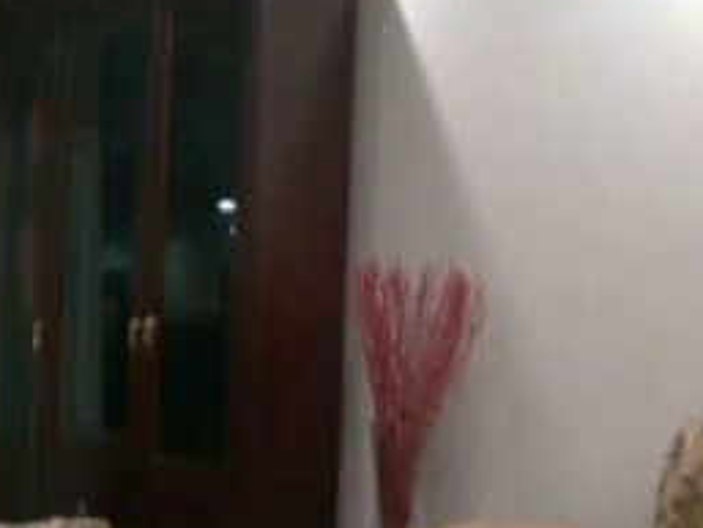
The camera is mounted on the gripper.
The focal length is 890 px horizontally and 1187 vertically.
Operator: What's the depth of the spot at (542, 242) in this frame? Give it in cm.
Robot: 241.2 cm.
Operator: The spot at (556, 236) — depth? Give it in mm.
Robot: 2388 mm.
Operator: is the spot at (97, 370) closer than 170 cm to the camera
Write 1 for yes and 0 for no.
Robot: 0
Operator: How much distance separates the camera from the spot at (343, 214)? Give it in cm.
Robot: 282.9 cm.
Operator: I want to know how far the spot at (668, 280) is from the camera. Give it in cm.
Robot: 216.5 cm.
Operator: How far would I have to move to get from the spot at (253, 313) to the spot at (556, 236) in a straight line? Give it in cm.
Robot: 85.8 cm.
